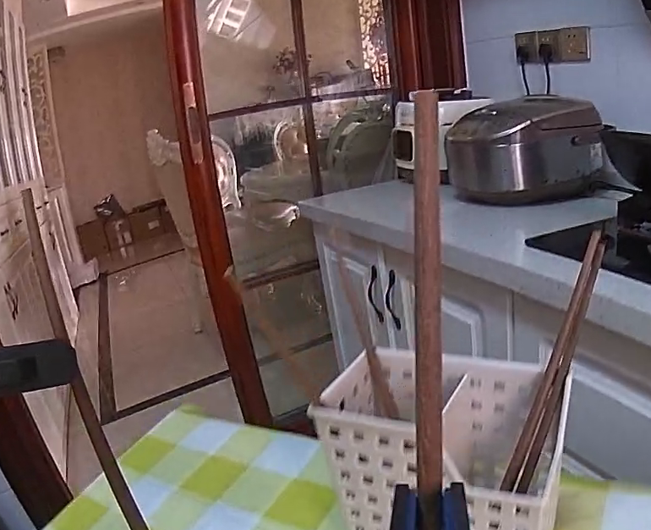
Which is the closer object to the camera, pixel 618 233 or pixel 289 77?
pixel 618 233

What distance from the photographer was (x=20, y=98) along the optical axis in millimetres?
2771

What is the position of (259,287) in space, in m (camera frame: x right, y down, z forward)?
(-0.196, 0.063, 1.559)

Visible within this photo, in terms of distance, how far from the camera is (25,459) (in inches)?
49.25

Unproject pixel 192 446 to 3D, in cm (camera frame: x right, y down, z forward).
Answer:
(-15.4, 19.3, 54.5)

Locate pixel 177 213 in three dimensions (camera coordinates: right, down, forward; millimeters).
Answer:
(-757, -279, 2587)

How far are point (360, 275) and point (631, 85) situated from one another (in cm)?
76.5

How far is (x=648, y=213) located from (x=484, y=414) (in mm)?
544

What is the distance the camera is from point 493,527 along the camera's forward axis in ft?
0.877

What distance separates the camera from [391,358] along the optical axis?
357mm

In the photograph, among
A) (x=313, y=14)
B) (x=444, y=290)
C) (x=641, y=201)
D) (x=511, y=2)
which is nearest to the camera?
(x=641, y=201)

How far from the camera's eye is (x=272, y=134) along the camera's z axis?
4.877 ft

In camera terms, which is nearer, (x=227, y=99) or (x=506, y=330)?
(x=506, y=330)

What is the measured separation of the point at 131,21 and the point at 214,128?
441.5cm

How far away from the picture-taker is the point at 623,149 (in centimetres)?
65.1

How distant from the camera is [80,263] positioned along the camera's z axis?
4611mm

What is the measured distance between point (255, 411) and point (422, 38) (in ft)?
4.177

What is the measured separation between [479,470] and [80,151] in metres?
5.671

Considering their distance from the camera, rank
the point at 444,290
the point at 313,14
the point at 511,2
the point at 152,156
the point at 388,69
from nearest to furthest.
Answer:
the point at 444,290 < the point at 511,2 < the point at 313,14 < the point at 388,69 < the point at 152,156

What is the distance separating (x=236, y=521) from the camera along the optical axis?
0.419 meters

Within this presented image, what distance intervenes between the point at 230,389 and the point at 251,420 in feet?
1.969

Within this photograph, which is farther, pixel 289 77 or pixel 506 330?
pixel 289 77

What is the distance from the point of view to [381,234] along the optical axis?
0.989m
